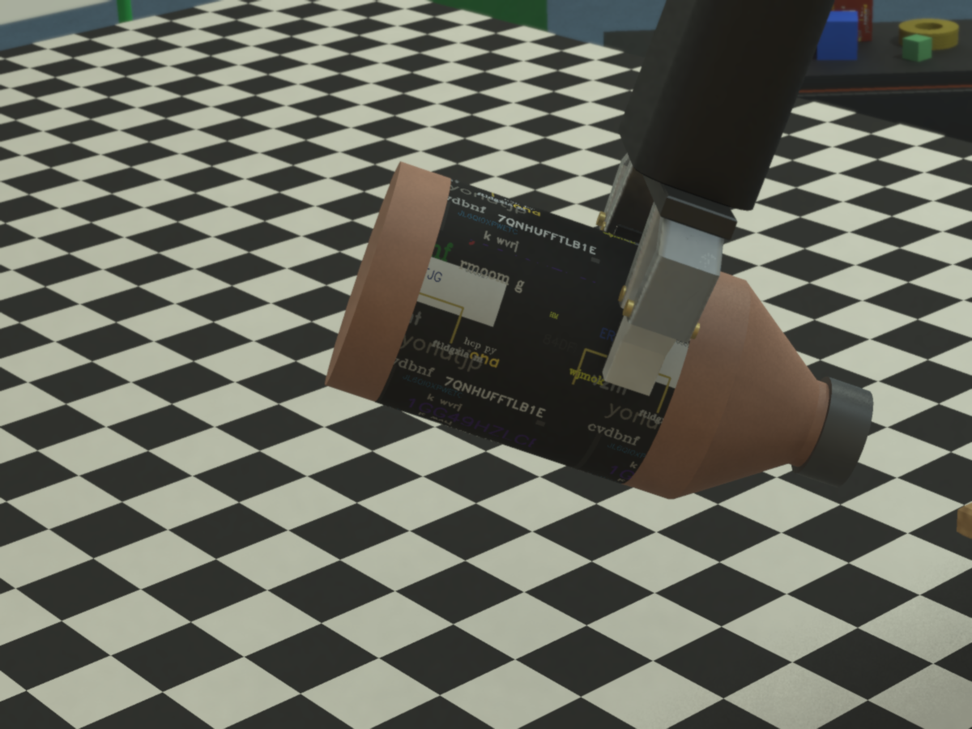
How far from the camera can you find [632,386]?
0.606 m

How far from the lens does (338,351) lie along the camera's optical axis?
63.0cm

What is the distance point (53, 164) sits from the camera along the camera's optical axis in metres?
1.200

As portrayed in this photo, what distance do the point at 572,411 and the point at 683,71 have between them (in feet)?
0.325

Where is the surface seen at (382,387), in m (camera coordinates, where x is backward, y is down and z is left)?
(-0.626, 0.006, 0.029)

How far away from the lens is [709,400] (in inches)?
24.40

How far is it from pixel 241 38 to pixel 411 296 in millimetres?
849

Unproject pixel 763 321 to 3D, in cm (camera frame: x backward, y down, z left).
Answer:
(-63.5, -1.2, -7.9)

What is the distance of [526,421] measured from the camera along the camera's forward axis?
0.626 m

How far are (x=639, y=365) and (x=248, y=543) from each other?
23.4 cm

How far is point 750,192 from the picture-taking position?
0.601 m

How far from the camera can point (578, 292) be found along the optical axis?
617 millimetres

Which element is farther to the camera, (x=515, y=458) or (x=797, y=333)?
(x=797, y=333)

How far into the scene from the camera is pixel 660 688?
27.21 inches

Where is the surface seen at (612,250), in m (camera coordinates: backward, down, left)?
(-0.630, -0.032, -0.036)

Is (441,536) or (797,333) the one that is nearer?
(441,536)

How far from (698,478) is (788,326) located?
333 mm

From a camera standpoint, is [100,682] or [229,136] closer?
[100,682]

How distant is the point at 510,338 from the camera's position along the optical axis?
61.3 centimetres

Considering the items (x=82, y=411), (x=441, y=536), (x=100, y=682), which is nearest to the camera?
(x=100, y=682)

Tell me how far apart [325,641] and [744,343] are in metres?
0.187

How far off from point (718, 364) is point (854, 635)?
0.140 meters

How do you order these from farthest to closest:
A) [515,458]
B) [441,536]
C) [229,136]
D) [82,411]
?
[229,136], [82,411], [515,458], [441,536]
